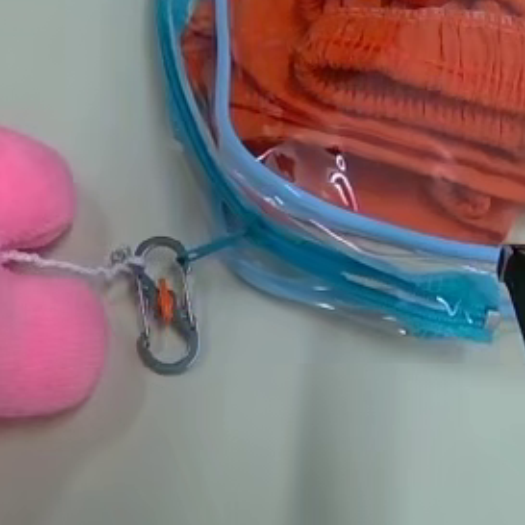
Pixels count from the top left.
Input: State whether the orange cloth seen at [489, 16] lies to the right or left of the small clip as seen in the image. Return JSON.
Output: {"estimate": "right"}
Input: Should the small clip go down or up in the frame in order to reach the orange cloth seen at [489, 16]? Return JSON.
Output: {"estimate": "up"}
